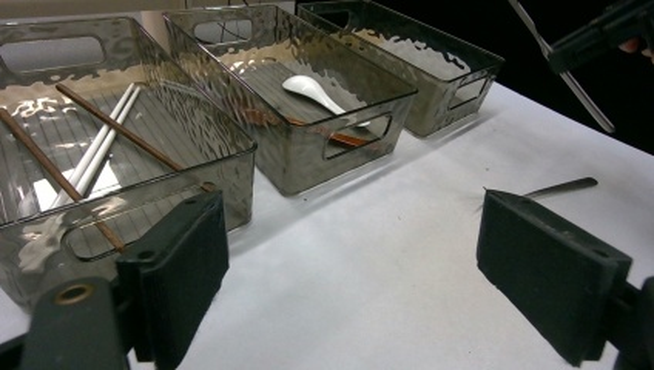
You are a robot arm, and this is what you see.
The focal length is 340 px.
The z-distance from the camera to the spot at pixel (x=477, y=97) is 0.45m.
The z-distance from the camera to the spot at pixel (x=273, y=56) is 0.49m.
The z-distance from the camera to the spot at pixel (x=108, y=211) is 0.18m.
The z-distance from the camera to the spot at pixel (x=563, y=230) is 0.07m.
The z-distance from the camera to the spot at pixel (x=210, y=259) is 0.09m.
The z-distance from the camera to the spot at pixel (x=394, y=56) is 0.39m.
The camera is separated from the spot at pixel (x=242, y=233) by 0.26m.
